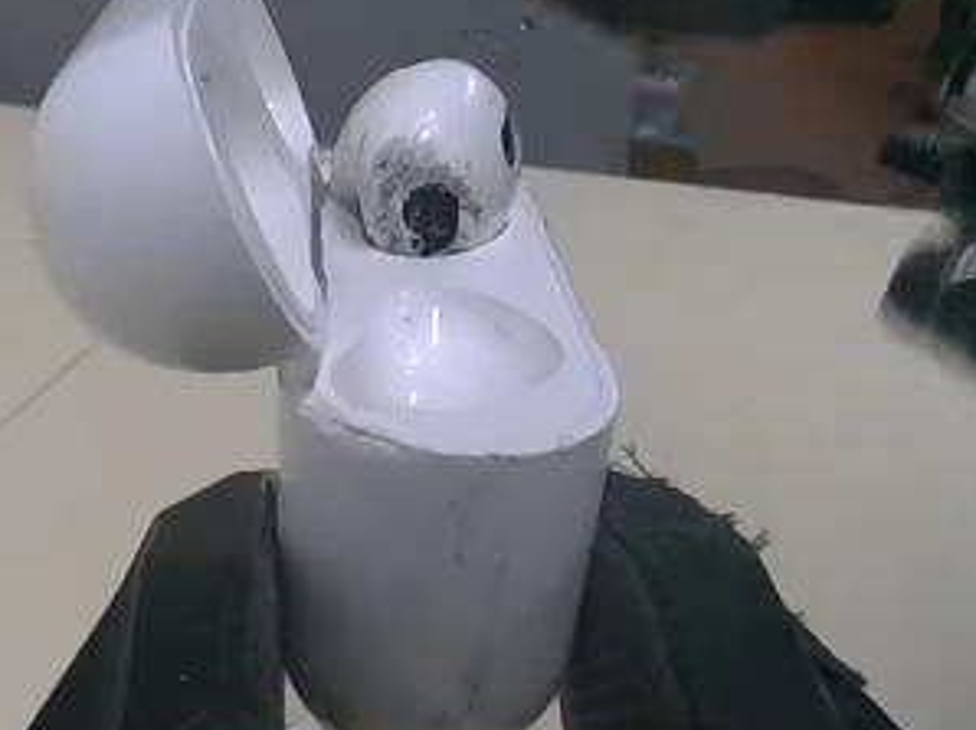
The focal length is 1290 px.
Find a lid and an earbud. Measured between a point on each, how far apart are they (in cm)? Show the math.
Lid: pixel (175, 152), depth ~ 7.1 cm
Earbud: pixel (430, 148), depth ~ 8.4 cm
Gap across the image ~ 1.5 cm
Depth gap = 8.4 - 7.1 = 1.3 cm
Straight-line distance = sqrt(gap across the image**2 + depth gap**2) = sqrt(1.5**2 + 1.3**2) = 2.0 cm
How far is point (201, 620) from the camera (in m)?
0.074
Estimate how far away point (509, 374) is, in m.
0.077
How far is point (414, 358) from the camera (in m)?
0.077
